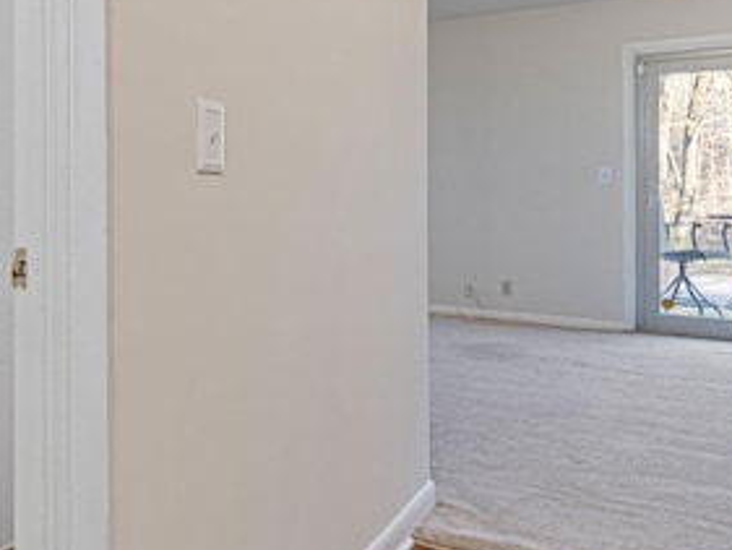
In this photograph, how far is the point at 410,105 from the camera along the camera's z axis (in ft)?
7.20

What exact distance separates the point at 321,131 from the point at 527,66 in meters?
4.40

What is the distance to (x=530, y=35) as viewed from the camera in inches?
222

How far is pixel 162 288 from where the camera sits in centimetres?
113

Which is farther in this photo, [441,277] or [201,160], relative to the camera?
[441,277]

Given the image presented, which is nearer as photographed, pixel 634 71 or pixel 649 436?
pixel 649 436

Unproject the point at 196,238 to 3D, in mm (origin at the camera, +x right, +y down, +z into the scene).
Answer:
(-282, -60, 1205)

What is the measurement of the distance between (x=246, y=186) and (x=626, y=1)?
4794mm

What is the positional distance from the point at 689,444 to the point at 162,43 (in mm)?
2849

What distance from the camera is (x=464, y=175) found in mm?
5949

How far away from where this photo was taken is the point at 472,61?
19.1 ft

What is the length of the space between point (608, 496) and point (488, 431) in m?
0.64

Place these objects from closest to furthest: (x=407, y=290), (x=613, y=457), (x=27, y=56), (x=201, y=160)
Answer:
(x=27, y=56) < (x=201, y=160) < (x=407, y=290) < (x=613, y=457)

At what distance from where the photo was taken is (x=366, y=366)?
1.94 m

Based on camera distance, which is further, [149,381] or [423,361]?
[423,361]

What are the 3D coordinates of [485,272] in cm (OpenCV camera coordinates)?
(83, -5, 600)

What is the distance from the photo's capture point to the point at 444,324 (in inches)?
224

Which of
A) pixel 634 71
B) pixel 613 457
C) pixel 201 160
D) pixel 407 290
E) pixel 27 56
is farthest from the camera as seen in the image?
pixel 634 71

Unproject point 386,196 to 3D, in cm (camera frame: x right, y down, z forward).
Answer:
(4, -21, 203)

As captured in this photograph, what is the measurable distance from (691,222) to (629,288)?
0.57 meters

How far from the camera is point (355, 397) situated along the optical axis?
1881mm

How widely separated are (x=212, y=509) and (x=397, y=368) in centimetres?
93

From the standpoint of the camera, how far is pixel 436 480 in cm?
270
